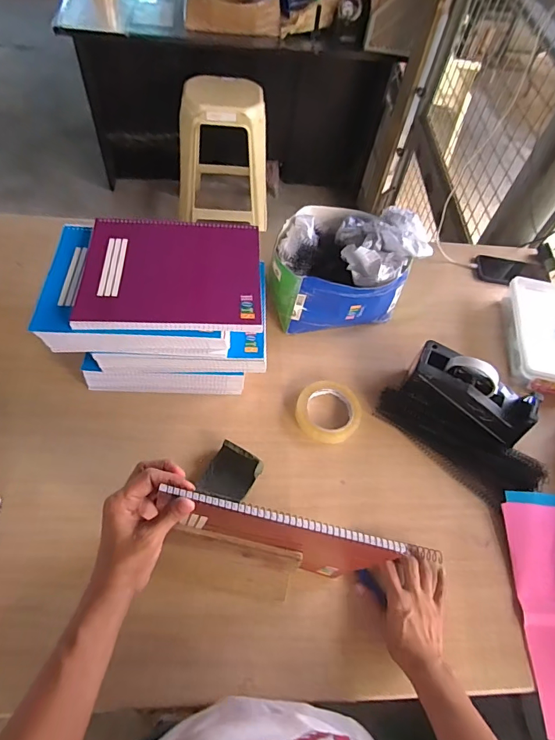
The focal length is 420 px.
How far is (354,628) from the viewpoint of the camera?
0.550m

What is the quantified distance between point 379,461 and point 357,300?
0.270 m

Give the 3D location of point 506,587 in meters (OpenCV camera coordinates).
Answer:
(0.329, 0.312, 0.608)

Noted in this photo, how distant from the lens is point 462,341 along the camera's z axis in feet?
2.745

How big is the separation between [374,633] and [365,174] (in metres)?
2.614

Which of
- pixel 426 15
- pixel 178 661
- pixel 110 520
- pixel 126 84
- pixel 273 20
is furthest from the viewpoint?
pixel 126 84

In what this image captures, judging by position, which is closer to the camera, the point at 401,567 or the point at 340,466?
the point at 401,567

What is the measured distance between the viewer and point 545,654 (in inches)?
22.39

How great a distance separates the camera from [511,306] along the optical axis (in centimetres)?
86.6

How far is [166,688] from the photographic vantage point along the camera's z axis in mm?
514

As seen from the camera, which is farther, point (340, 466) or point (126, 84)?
point (126, 84)

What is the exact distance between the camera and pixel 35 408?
0.677 m

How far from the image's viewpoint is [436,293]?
2.974 ft

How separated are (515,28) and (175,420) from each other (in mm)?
1553

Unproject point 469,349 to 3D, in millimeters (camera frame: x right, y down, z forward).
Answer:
(372, -40, 821)

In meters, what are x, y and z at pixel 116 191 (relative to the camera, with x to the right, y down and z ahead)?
(-0.986, -1.093, 2.596)

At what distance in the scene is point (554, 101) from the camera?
3.133ft

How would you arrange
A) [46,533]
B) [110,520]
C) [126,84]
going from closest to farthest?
[110,520] < [46,533] < [126,84]

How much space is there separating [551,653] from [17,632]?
2.317 ft

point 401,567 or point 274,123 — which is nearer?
point 401,567

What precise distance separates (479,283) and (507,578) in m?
0.611

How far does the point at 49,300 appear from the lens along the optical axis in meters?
0.578

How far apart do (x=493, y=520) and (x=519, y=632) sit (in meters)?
0.146
